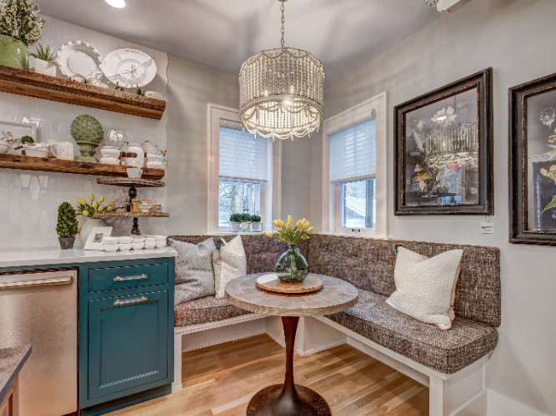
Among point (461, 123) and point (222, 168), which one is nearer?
point (461, 123)

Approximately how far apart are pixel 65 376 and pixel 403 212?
2.62 meters

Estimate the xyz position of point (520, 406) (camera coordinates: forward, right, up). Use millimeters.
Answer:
(1676, 1460, -1196)

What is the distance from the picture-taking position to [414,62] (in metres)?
2.35

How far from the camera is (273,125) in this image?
2.01 meters

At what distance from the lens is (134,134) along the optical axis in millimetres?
2510

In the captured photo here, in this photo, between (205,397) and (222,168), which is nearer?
(205,397)

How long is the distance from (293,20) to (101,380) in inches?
112

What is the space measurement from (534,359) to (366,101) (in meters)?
2.34

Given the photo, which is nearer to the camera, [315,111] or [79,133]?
[315,111]

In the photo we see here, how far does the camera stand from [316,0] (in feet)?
6.46

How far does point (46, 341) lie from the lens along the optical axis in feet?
5.21

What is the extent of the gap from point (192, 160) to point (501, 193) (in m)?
2.51

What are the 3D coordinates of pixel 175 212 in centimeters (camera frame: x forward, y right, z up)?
(266, -98, -4)

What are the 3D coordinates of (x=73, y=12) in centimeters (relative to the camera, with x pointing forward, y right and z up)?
(212, -155, 149)

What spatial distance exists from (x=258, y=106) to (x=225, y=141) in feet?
3.95

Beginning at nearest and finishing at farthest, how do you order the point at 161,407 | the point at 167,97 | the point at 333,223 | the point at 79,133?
the point at 161,407
the point at 79,133
the point at 167,97
the point at 333,223

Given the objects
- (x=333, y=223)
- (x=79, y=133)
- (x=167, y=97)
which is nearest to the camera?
(x=79, y=133)

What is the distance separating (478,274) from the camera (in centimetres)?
183

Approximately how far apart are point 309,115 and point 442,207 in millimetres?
1221

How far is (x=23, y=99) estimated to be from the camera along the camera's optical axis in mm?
2101

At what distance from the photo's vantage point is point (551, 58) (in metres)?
1.62

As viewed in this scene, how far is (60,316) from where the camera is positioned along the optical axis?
1622 millimetres
